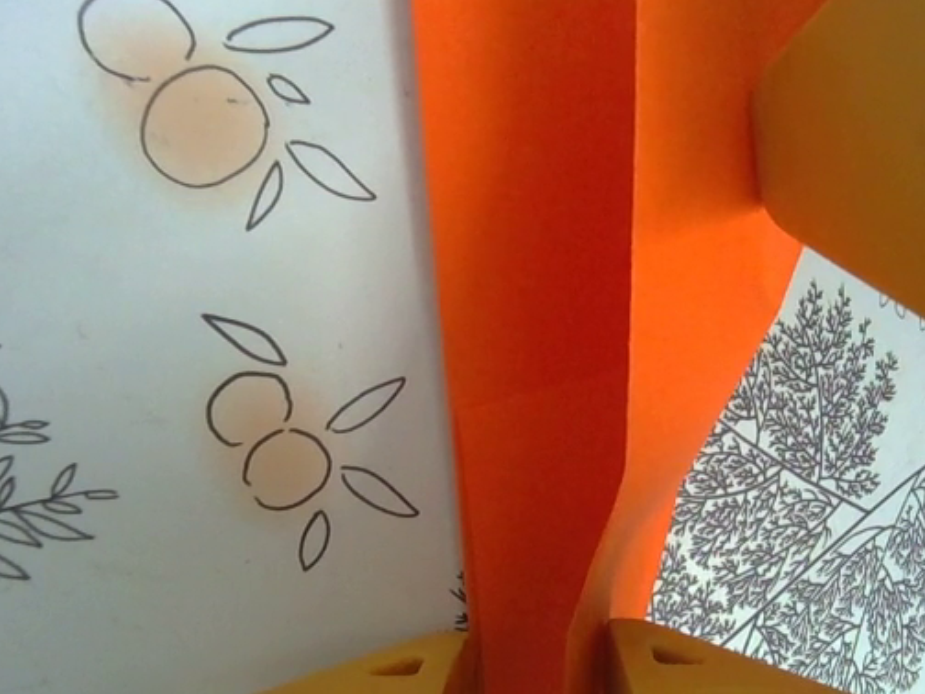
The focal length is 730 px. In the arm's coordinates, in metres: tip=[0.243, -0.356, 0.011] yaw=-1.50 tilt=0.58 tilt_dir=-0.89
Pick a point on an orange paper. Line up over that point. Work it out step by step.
Orange paper: at (547, 316)
Going straight down, the gripper lands at: (529, 653)
Offset right in the picture ≈ 0.002 m
Offset up in the picture ≈ 0.044 m
Picture right, in the arm's axes = (cos(yaw), sin(yaw)) = (cos(-1.50), sin(-1.50)) = (0.071, -0.997)
Picture up, in the arm's axes = (-sin(yaw), cos(yaw)) = (0.997, 0.071)
Move = offset right * picture right + offset up * picture up = 0.002 * (0.071, -0.997) + 0.044 * (0.997, 0.071) = (0.044, 0.001) m
New position = tip + move = (0.243, -0.356) + (0.044, 0.001) = (0.287, -0.355) m
Distance to move = sqrt(0.044^2 + 0.001^2) = 0.044 m
Lined up to begin with (within 0.02 m)? 0.044 >= 0.02, so no
